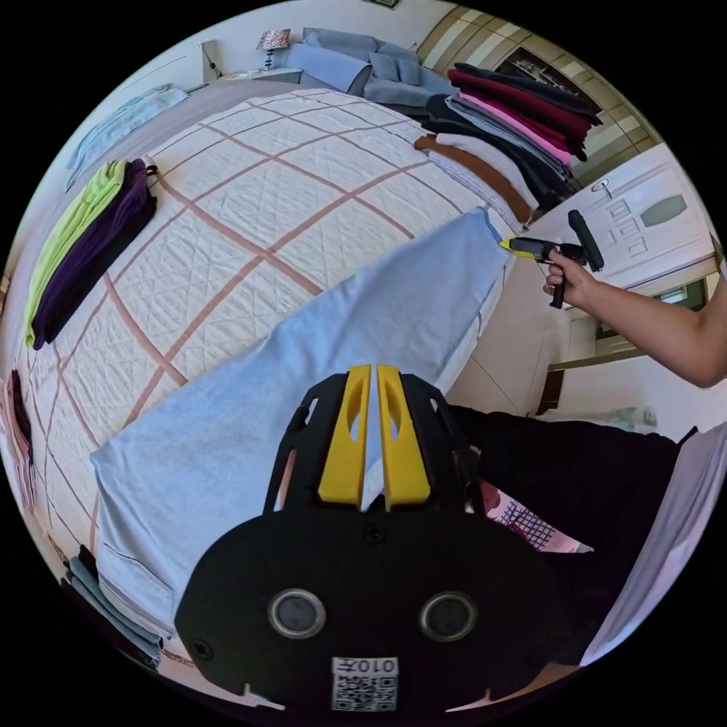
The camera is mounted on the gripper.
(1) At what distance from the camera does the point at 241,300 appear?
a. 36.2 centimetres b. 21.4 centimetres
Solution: b
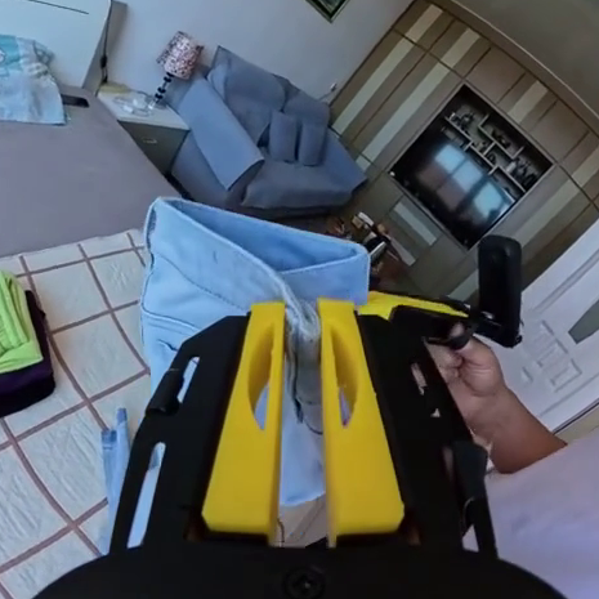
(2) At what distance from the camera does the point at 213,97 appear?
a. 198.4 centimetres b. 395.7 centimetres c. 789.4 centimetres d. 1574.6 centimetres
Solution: a
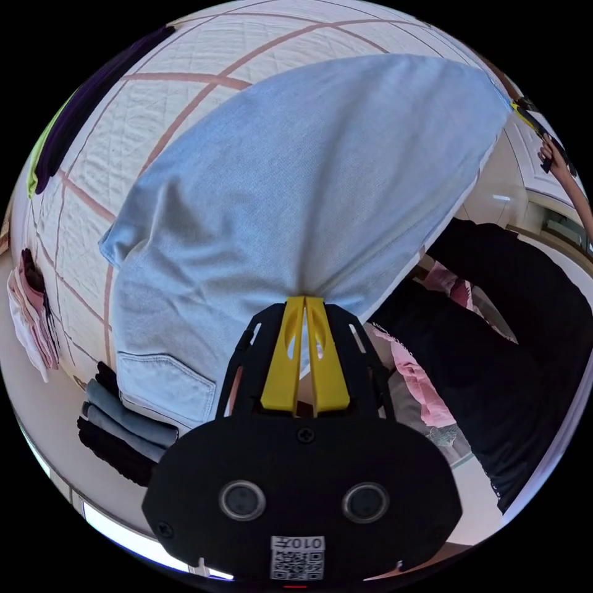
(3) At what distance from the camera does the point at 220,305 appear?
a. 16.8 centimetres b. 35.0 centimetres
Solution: a
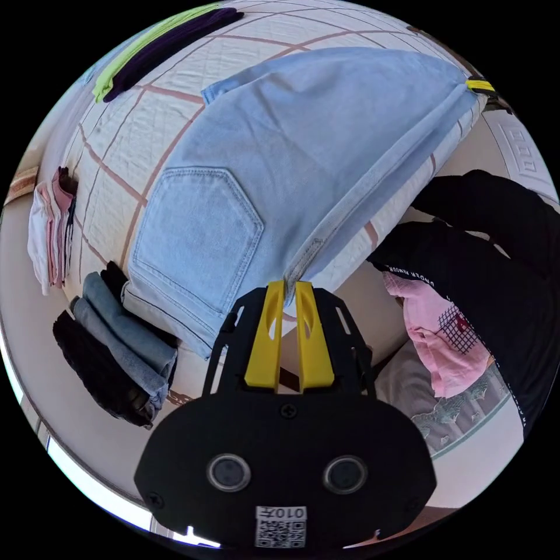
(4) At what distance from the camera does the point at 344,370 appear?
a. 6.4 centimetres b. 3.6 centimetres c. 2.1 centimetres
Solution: a
